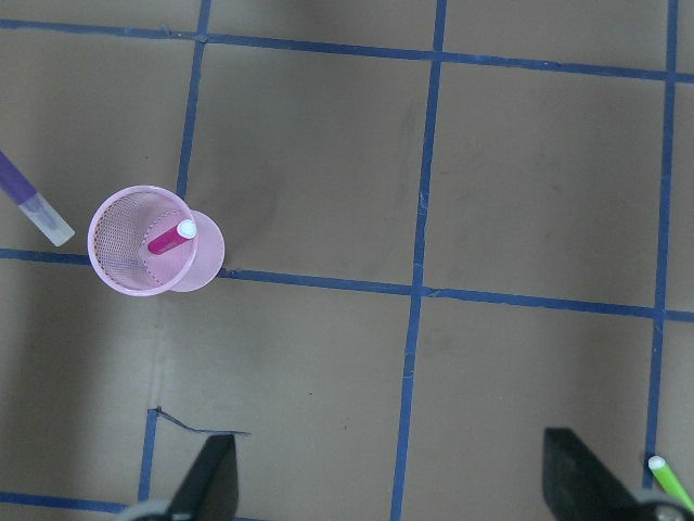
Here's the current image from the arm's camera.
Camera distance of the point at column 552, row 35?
20.0 inches

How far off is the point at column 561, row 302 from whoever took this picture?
19.4 inches

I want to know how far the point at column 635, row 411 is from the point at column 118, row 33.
25.2 inches

